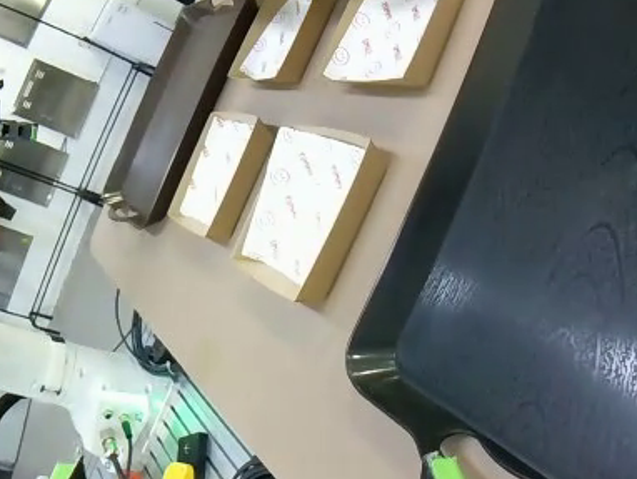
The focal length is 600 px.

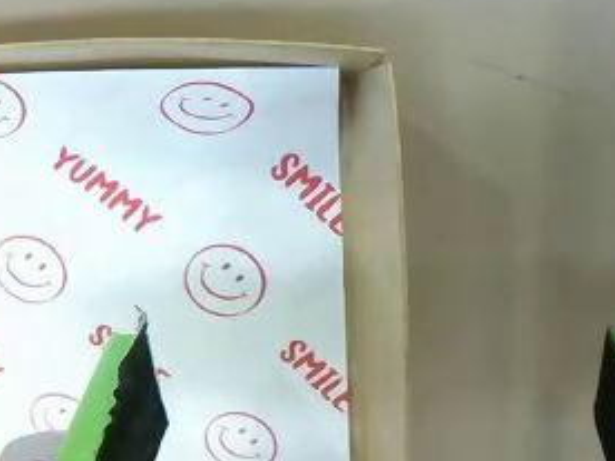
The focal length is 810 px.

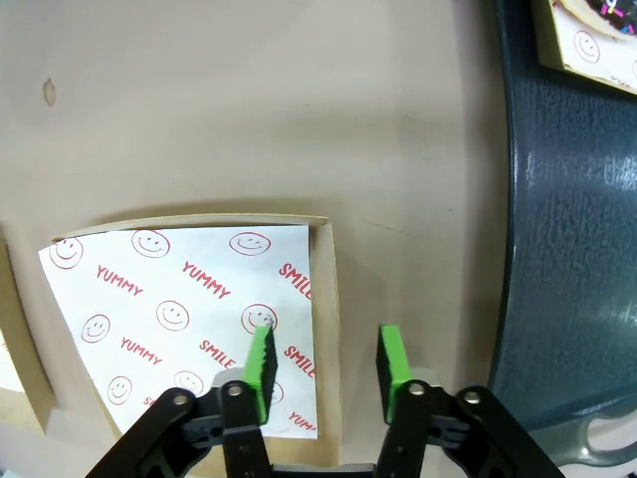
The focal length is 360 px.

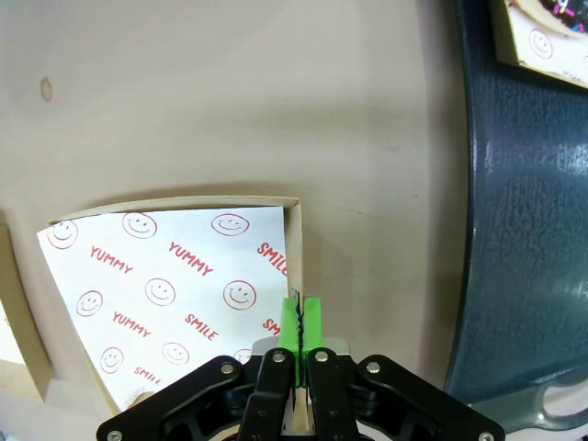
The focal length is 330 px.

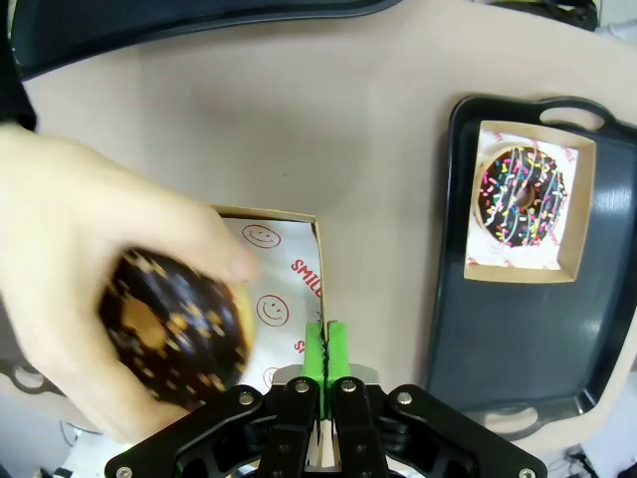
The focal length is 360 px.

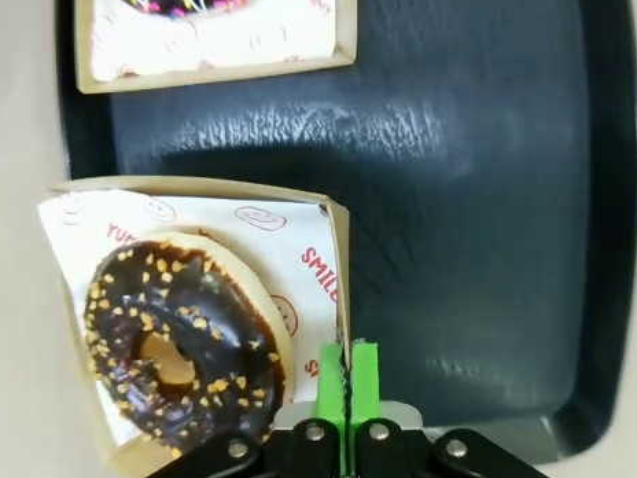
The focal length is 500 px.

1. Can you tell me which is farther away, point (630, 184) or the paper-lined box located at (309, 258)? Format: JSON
{"answer": "point (630, 184)"}
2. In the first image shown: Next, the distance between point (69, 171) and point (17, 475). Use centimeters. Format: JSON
{"answer_cm": 228.1}
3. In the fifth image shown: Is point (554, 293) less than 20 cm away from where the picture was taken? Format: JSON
{"answer": false}
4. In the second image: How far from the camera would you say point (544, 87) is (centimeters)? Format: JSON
{"answer_cm": 15.6}
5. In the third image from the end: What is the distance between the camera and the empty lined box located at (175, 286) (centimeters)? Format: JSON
{"answer_cm": 17.3}
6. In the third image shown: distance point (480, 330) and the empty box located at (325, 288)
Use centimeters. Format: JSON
{"answer_cm": 8.5}
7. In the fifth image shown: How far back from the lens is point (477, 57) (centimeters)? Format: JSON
{"answer_cm": 29.1}
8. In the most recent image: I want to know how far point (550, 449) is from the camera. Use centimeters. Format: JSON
{"answer_cm": 25.5}
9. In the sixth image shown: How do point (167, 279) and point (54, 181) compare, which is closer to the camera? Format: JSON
{"answer": "point (167, 279)"}
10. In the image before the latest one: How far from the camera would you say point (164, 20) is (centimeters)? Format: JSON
{"answer_cm": 29.0}
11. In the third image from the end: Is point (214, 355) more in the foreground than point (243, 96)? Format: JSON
{"answer": false}
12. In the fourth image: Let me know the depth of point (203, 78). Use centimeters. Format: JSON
{"answer_cm": 14.9}
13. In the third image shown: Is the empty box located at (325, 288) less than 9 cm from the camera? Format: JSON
{"answer": false}
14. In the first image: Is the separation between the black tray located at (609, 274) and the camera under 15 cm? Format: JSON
{"answer": false}
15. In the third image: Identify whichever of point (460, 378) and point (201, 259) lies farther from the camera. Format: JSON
{"answer": "point (460, 378)"}
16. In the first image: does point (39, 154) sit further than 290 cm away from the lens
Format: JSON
{"answer": true}
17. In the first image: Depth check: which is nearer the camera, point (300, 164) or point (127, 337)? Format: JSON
{"answer": "point (300, 164)"}
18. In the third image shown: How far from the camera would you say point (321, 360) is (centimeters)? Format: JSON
{"answer_cm": 18.1}
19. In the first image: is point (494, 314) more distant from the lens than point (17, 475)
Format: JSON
{"answer": false}
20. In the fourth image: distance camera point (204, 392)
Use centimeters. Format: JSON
{"answer_cm": 8.6}
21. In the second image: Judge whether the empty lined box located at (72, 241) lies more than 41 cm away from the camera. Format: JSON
{"answer": false}
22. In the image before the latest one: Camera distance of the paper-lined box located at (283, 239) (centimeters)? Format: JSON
{"answer_cm": 15.2}
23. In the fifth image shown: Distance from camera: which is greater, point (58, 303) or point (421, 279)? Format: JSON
{"answer": "point (421, 279)"}
